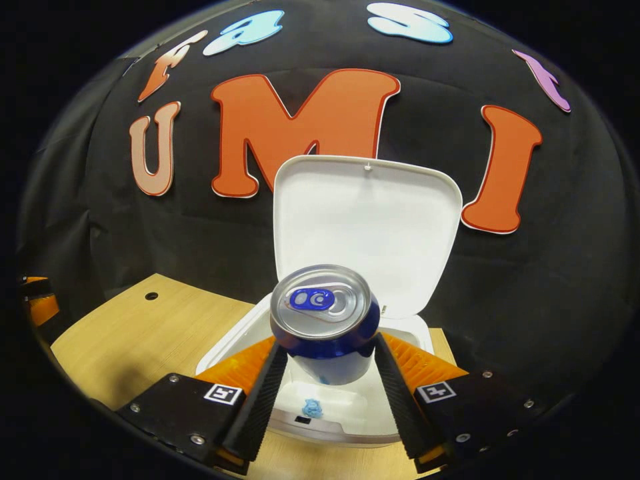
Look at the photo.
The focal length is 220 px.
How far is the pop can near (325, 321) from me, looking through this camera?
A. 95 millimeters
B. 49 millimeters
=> A
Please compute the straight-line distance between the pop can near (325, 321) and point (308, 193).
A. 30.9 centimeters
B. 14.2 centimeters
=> B
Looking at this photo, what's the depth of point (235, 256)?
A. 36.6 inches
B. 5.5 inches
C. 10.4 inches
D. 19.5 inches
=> D
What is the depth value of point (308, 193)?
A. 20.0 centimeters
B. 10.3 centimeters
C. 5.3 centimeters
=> A
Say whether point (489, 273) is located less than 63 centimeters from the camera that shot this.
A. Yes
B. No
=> A
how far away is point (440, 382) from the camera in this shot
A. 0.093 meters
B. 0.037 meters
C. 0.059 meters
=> C
